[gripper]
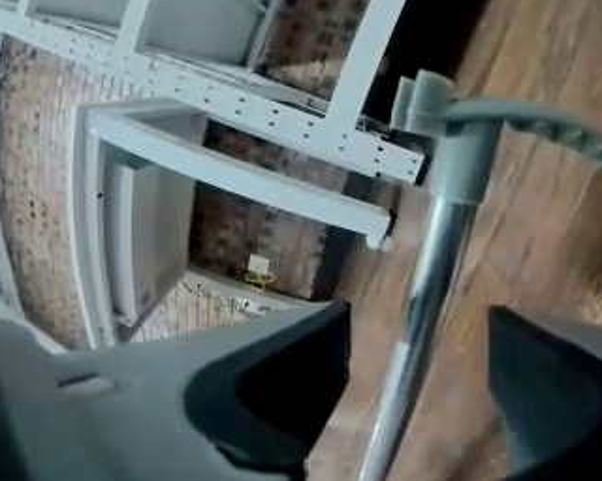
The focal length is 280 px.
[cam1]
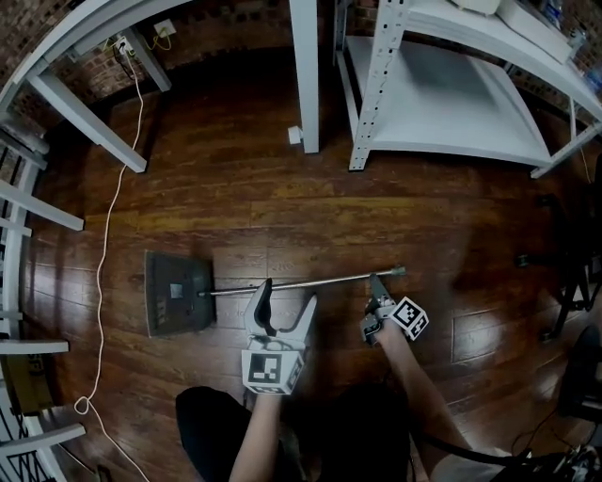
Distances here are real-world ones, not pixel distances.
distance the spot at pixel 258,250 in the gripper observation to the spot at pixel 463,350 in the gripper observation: 46 inches
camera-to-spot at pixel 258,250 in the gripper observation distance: 52 inches
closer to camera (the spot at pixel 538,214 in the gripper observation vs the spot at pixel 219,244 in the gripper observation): the spot at pixel 538,214 in the gripper observation
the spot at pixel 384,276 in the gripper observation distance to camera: 20 inches
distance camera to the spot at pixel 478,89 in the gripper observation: 10 inches
